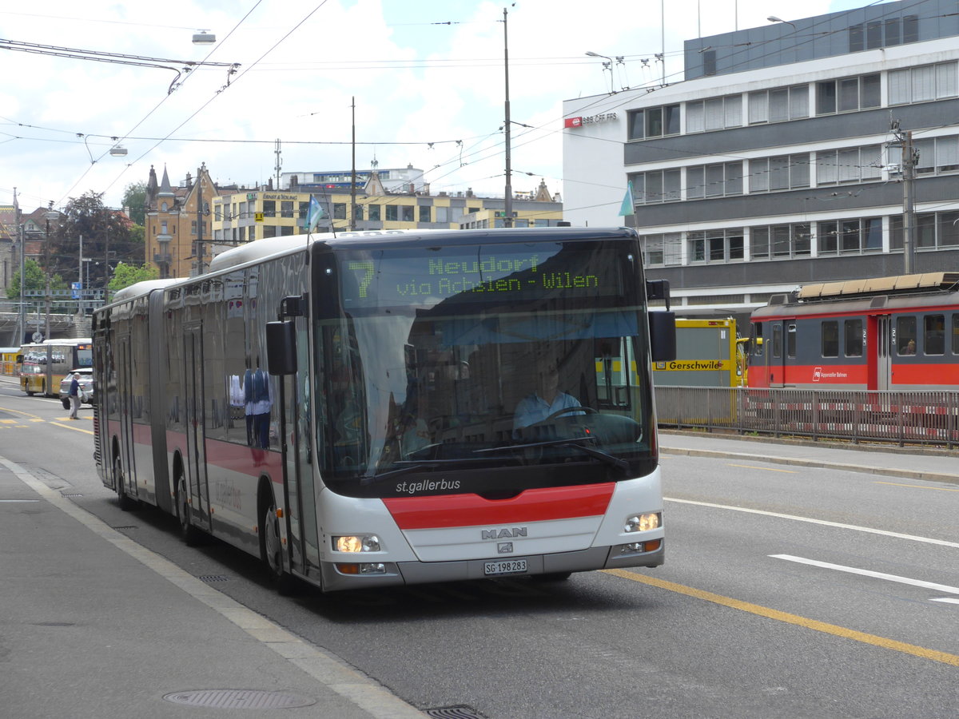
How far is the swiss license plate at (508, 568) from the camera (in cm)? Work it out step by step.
Endpoints: (484, 569), (527, 566)
Real span ≈ 30.3 cm
Span in pixels = √((527 − 484)² + (569 − 566)²) = 43 px
Focal length ≈ 2490 px
Depth = focal length × real span / span in pixels = 2490 × 30.3 / 43 = 1754.6 cm
